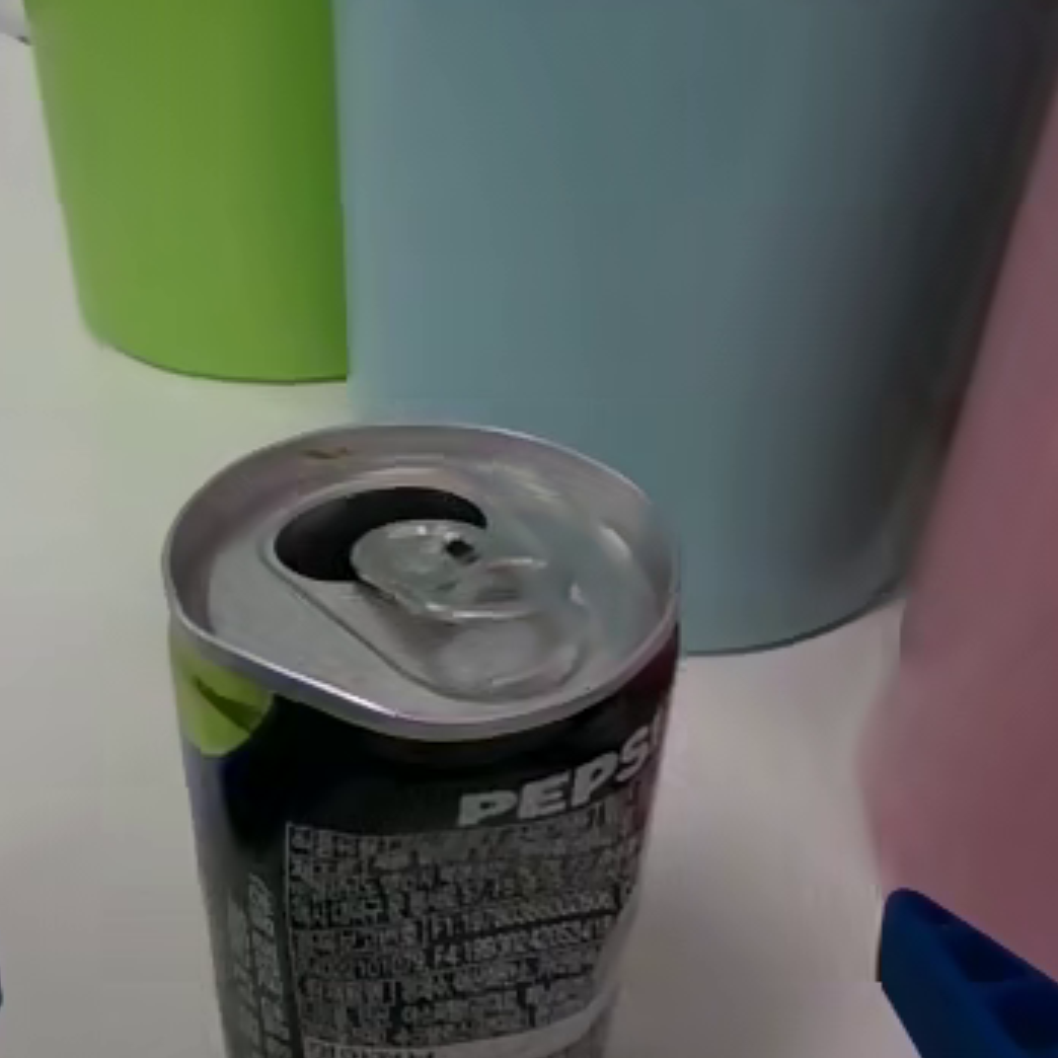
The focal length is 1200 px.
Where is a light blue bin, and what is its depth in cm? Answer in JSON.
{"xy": [709, 68], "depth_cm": 19.6}
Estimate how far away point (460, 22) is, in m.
0.209
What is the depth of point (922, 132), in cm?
20.4
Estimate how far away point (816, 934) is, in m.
0.212
